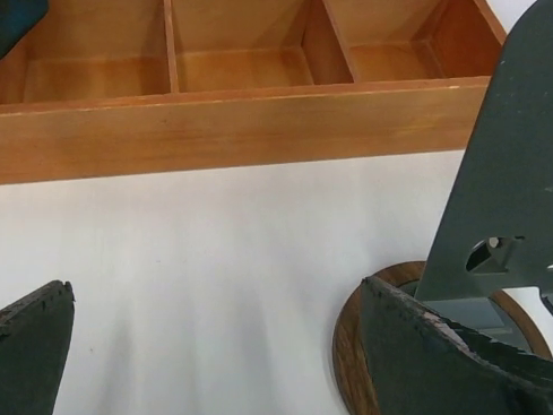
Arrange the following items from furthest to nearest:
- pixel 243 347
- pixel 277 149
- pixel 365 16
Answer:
1. pixel 365 16
2. pixel 277 149
3. pixel 243 347

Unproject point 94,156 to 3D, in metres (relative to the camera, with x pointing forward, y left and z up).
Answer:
(0.231, 0.089, 0.025)

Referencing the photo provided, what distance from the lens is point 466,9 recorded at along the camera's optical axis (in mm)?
289

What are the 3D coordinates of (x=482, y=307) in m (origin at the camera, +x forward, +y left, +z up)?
(0.160, -0.064, -0.031)

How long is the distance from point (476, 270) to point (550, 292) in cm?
2.8

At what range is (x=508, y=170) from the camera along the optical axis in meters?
0.134

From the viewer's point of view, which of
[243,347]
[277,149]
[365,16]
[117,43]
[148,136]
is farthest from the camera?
[365,16]

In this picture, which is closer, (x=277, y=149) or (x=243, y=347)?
(x=243, y=347)

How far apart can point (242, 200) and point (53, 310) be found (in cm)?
13.5

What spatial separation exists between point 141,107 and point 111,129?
0.019m

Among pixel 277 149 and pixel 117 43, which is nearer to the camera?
pixel 277 149

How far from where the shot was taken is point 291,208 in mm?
249

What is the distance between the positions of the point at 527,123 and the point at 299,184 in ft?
0.463

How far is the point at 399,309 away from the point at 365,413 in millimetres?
94

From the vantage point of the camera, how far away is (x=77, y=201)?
235 millimetres

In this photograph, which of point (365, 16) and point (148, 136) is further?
point (365, 16)

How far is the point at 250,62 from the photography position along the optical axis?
299mm

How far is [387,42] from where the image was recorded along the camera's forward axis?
1.057 ft

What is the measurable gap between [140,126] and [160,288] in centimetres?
7.5

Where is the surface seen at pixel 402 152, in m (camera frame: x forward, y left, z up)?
(0.276, -0.067, 0.030)

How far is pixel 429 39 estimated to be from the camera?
1.062 feet

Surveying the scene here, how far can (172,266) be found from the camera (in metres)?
0.223

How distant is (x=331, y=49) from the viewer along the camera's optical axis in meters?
0.270
